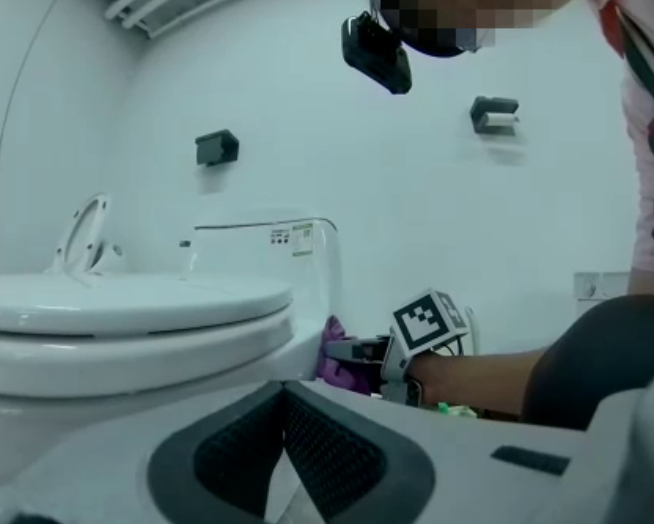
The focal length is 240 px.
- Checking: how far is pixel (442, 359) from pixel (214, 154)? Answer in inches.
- 40.1 inches
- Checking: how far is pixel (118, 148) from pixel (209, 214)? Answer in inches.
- 43.3 inches
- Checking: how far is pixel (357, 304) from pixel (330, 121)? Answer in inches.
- 28.3 inches
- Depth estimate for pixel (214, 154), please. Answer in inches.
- 34.1 inches
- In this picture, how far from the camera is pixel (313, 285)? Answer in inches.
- 18.7 inches
